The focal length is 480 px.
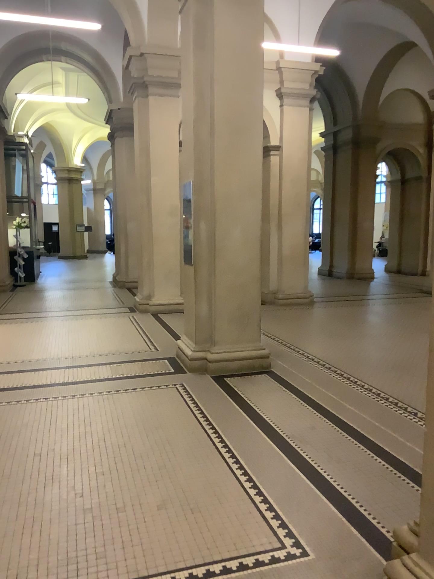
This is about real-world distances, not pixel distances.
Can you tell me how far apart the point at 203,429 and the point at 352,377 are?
1903 mm

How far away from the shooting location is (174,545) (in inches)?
91.9

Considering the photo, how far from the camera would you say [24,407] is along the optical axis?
13.6ft

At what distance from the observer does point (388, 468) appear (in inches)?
122

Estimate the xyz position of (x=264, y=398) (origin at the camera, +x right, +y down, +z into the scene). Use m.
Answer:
(0.44, 1.04, 4.36)

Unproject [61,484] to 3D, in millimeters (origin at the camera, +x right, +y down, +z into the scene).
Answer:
(-933, 1208, 2887)

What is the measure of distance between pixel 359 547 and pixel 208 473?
1026mm

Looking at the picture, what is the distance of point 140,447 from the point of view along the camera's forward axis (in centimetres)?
336

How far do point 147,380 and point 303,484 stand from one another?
7.64 ft

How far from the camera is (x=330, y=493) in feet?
9.19

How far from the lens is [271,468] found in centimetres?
308

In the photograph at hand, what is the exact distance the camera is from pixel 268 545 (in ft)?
7.66

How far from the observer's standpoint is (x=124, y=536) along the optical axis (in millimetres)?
2402

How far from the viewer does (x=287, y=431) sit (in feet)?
11.9

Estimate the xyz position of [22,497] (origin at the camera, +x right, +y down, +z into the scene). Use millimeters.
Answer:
(-1109, 1228, 2750)
